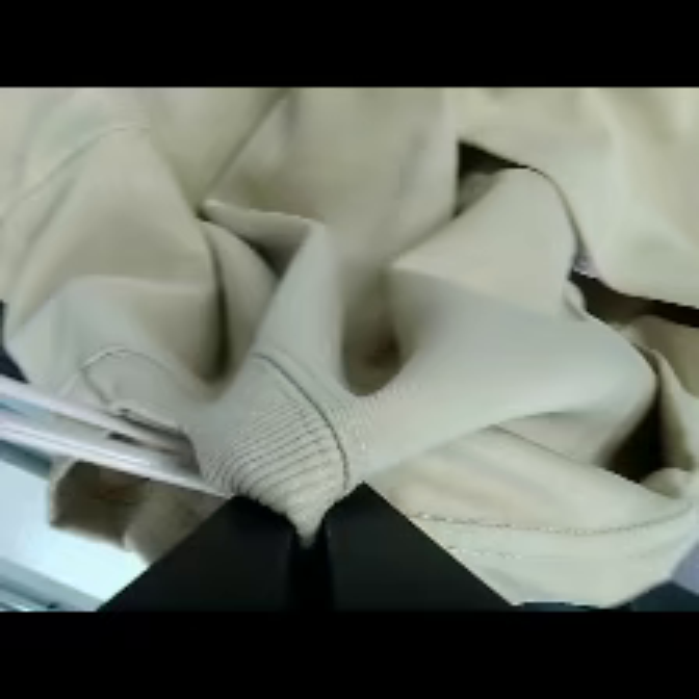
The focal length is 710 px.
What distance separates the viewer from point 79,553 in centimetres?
46.2

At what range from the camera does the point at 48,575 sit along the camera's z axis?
18.31 inches
